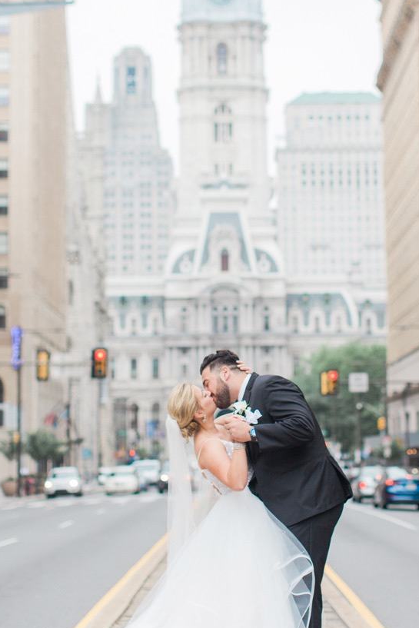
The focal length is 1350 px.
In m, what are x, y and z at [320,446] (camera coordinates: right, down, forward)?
(0.63, 0.76, 7.72)

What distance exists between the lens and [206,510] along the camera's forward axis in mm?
8213

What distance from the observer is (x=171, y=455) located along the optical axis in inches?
320

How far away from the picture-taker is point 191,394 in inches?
303

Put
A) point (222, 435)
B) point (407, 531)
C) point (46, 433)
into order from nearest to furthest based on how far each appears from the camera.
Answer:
point (222, 435)
point (407, 531)
point (46, 433)

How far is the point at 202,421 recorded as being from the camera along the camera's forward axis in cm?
774

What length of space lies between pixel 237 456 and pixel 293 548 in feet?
2.04

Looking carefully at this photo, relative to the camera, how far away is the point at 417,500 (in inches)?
1568

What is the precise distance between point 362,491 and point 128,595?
3481cm

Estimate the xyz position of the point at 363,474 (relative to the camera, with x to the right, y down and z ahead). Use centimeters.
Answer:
(553, 577, 4864)

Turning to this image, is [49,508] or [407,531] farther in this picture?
[49,508]

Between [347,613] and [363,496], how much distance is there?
36.4m

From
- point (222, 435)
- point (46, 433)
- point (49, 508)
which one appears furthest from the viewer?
point (46, 433)

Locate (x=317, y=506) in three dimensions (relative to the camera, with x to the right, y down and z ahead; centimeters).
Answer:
(61, 109, 768)

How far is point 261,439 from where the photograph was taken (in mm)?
7421

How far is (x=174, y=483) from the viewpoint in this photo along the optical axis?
8462mm

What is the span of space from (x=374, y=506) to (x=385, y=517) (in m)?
7.91

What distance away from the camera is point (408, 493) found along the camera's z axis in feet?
131

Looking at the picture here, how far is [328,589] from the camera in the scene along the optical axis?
15703 millimetres

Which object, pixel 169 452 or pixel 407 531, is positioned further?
pixel 407 531

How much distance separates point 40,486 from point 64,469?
6307 millimetres

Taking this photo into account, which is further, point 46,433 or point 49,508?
point 46,433

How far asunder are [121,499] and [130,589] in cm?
4169
